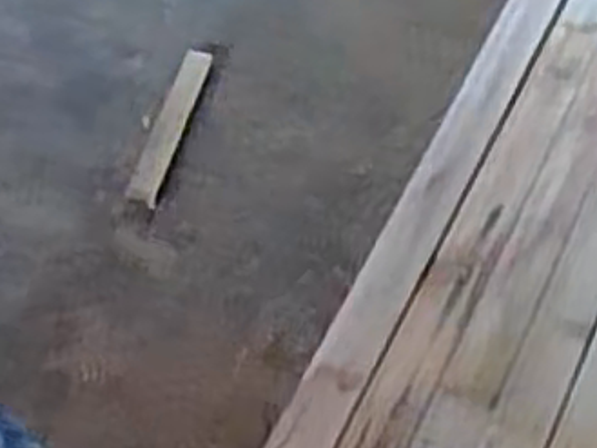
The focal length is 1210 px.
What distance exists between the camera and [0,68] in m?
1.77

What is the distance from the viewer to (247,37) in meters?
1.82

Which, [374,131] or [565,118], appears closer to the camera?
[565,118]

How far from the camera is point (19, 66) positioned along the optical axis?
1777mm

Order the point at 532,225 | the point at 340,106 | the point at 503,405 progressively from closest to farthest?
the point at 503,405 < the point at 532,225 < the point at 340,106

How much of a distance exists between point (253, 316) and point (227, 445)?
17.8 centimetres

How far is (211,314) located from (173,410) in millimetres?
139

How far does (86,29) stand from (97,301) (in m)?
0.47

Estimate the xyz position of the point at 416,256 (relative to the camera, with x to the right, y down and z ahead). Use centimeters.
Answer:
(8.5, 2.4, 87.4)

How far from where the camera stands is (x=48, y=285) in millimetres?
1572

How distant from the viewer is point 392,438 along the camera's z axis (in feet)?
2.62

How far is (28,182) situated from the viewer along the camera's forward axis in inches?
65.09

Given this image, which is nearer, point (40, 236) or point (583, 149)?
point (583, 149)

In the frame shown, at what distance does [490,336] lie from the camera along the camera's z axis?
0.84m

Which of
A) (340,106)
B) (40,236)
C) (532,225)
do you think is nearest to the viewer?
(532,225)

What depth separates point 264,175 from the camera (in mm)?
1682

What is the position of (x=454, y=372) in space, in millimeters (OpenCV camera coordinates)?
(106, 101, 825)

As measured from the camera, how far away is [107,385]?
1.52 meters

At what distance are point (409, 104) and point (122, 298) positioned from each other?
51.1 centimetres

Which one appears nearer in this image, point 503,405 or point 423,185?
point 503,405

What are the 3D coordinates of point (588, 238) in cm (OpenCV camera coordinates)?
(21.2, 1.1, 89.3)

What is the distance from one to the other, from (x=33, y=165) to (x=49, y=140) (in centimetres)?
5.0

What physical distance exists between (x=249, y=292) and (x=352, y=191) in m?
0.21
